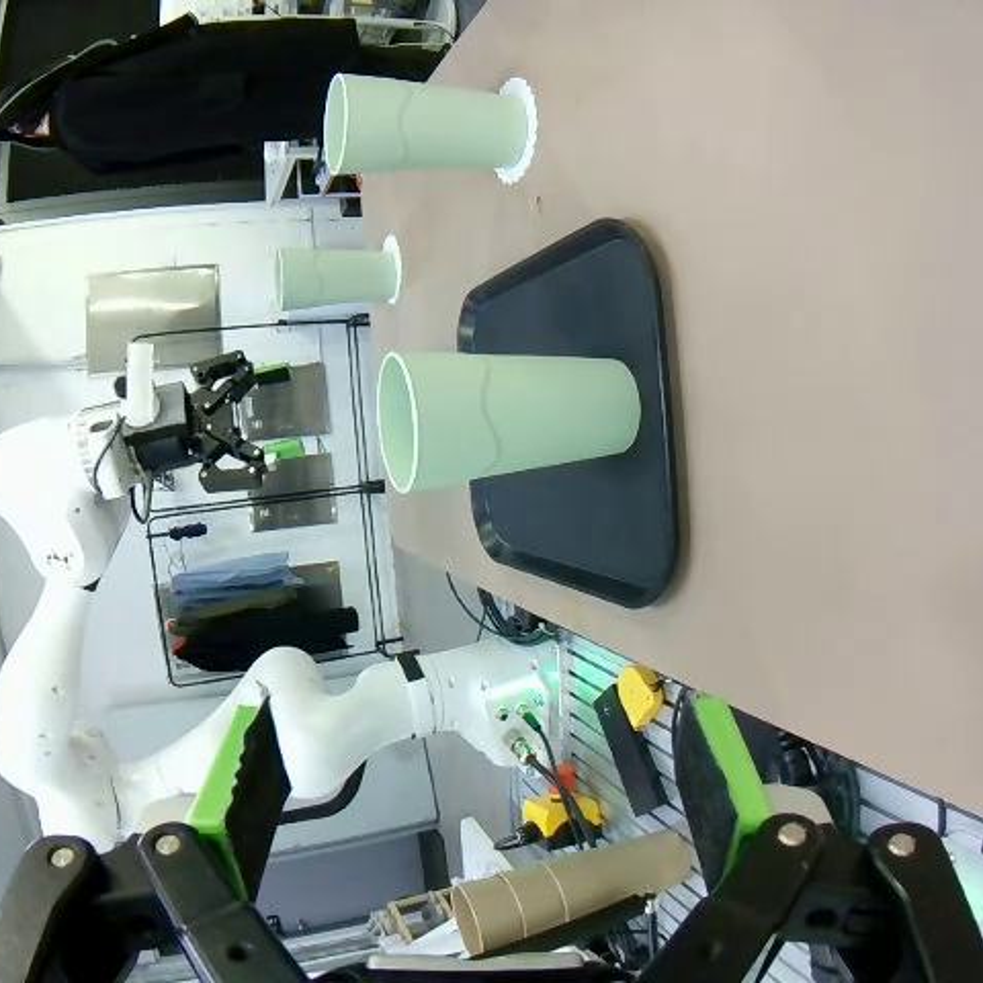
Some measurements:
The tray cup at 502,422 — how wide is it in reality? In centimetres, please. approx. 7.4 centimetres
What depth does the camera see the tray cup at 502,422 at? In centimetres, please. approx. 43.7 centimetres
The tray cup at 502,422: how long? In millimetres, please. approx. 173 millimetres
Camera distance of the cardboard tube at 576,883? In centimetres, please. approx. 66.8 centimetres
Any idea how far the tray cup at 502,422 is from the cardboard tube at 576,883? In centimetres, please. approx. 48.6 centimetres
